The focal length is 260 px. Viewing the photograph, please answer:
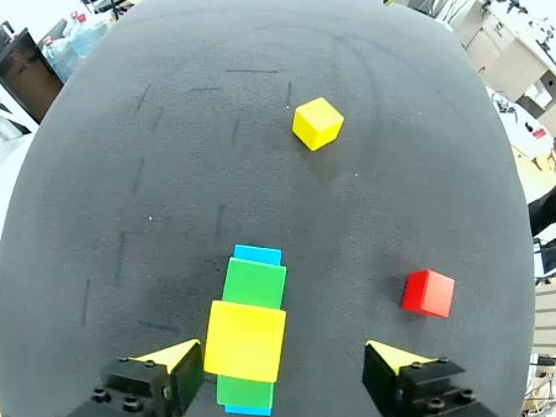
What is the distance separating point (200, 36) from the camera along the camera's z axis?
11.80 inches

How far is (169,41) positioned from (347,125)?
281 mm

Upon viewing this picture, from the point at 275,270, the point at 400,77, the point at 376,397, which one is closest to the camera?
the point at 376,397

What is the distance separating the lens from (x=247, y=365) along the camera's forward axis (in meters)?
0.090

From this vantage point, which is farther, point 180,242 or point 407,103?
point 407,103

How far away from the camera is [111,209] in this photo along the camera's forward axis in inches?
7.96

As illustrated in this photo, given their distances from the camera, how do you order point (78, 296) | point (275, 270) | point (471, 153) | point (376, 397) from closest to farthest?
1. point (376, 397)
2. point (275, 270)
3. point (78, 296)
4. point (471, 153)

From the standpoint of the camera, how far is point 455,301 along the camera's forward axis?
0.619ft

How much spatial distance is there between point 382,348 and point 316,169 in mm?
162

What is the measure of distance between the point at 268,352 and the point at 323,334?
9.8 cm

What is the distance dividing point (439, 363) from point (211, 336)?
0.297ft

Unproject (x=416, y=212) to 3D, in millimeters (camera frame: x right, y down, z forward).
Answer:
(128, 0, 218)

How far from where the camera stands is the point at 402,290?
0.625 feet

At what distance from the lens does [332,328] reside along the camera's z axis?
17.8 centimetres

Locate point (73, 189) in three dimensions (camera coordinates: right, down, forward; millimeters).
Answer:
(-211, -30, 208)

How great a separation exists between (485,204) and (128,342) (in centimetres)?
38.3

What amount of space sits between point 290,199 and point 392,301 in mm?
120

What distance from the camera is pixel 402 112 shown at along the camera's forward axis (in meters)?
0.263

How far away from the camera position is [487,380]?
0.517 ft

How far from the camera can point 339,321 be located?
180mm

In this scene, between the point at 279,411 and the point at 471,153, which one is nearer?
the point at 279,411

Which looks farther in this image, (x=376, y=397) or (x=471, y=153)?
(x=471, y=153)

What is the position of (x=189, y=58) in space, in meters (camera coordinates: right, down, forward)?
(-0.111, -0.196, 0.279)
